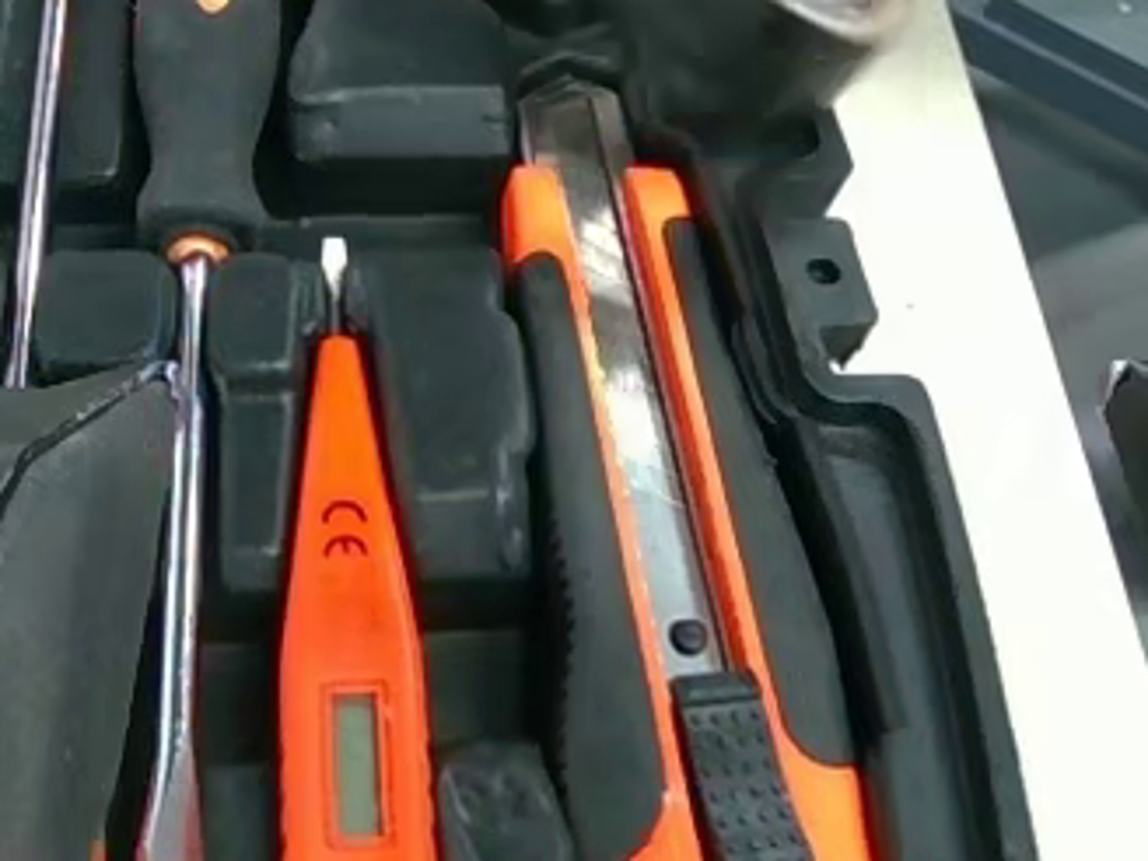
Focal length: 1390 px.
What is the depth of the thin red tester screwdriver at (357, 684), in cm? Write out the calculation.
True size: about 1.7 cm
Edges: (280, 687), (423, 683)
Apparent size = sqrt((423 - 280)^2 + (687 - 683)^2) = 143 px
Distance = focal length * true size / apparent size = 1390 * 1.7 / 143 = 16.5 cm
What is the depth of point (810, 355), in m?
0.191
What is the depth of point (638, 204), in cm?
21.5
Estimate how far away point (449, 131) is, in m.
0.218
